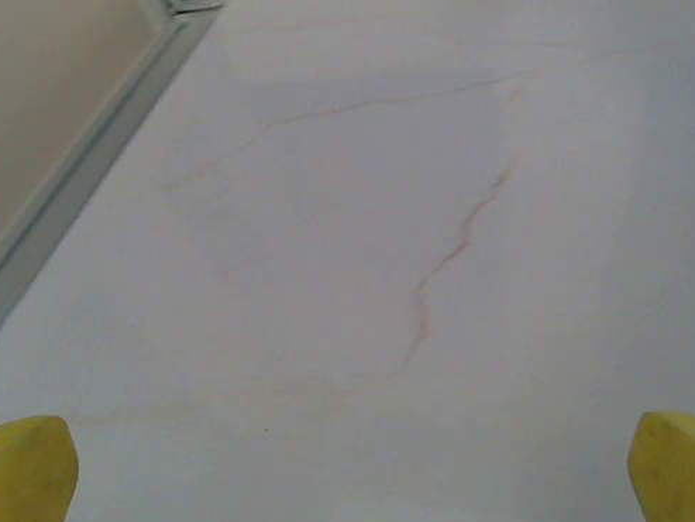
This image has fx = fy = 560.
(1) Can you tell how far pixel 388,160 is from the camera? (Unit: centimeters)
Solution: Approx. 25.2cm
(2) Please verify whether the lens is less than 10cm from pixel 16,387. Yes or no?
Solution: No
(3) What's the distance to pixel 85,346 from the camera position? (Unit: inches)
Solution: Approx. 8.8in
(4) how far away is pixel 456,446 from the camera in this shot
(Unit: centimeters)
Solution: Approx. 16.7cm
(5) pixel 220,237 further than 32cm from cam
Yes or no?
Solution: No
